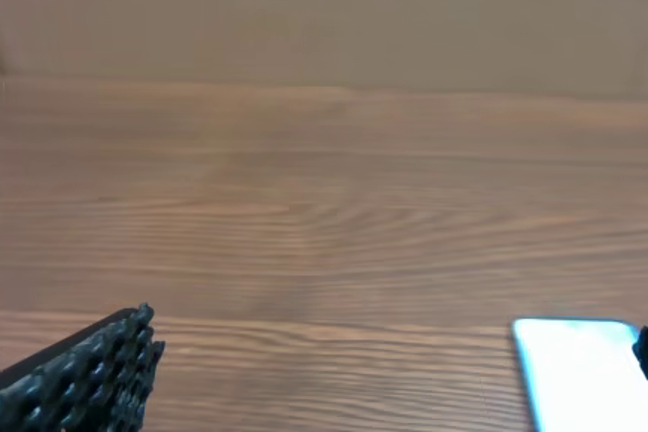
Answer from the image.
### Need the left-right offset of the phone wrt the fingertips. I need it in cm. A rough figure will do.
Right: 11 cm

### Does the TCP fall short of the phone after 5 cm along its heading?
Yes

### Homework: in the wrist camera image, how far above or below the gripper axis is the phone in cm? A rough figure will do.
Down: 16 cm

